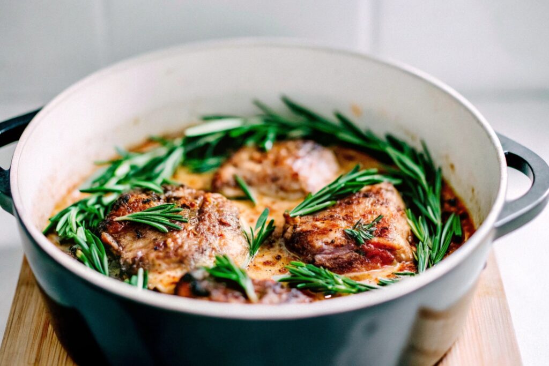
Which has the lower depth value, the rosemary sprig located at 406,170 or the pot rim? Answer in a sentence.
For the rosemary sprig located at 406,170 versus the pot rim, closer to the camera is the pot rim.
is the surface at 522,54 closer than 13 inches to the camera
Reply YES or NO.
NO
farther from camera: the surface at 219,181 than the surface at 401,33? Reply YES or NO.
NO
What's the camera depth reading for the surface at 21,103? I need it in inches. A rough figure will do. Answer in a sentence.
Measured from the camera, the surface at 21,103 is 28 inches away.
Judging from the image, how far is the rosemary sprig located at 406,170 from the pot rim located at 259,310? I need it in inches. A rough figure will do. Answer in a sentence.
Measured point to point, the rosemary sprig located at 406,170 and the pot rim located at 259,310 are 8 inches apart.
